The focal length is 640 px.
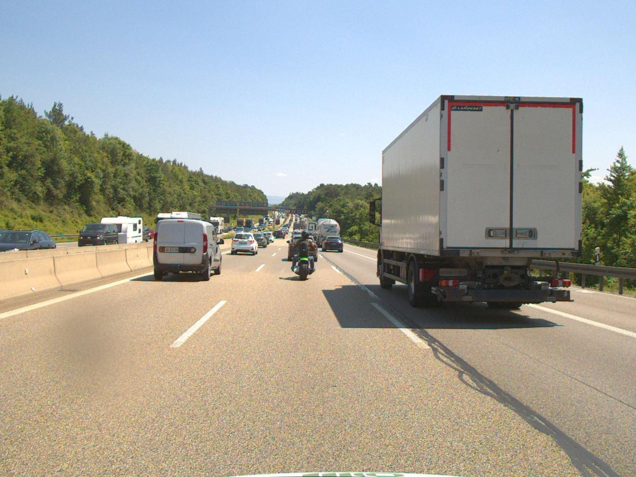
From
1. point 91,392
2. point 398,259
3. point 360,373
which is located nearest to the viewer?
point 91,392

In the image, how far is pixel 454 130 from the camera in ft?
35.9

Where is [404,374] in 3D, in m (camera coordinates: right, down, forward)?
(0.95, 1.43, 7.07)

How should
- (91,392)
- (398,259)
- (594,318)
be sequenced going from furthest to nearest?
(398,259) → (594,318) → (91,392)

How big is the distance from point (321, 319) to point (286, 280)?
9.38 metres

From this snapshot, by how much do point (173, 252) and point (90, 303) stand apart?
20.0ft

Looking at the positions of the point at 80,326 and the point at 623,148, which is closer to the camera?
the point at 80,326

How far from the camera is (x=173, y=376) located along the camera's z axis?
6820 millimetres

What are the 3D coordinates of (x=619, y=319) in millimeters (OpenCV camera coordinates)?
(5725, 1468, 12170)

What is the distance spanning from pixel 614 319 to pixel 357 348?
6.11 m

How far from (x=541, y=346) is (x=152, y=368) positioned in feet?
17.4

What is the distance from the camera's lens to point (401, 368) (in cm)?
748

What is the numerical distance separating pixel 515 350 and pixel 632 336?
2742 millimetres

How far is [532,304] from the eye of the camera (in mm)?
12127

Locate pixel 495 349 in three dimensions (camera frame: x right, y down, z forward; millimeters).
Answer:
(2442, 1458, 8824)

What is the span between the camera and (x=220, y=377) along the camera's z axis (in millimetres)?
6850

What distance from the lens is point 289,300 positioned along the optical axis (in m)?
14.8

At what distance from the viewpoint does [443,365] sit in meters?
7.63

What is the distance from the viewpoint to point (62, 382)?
6447 mm

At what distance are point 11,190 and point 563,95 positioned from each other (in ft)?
254

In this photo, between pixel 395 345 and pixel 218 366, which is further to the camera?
pixel 395 345

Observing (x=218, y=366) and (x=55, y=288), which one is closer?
(x=218, y=366)

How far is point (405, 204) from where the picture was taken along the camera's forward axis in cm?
1527
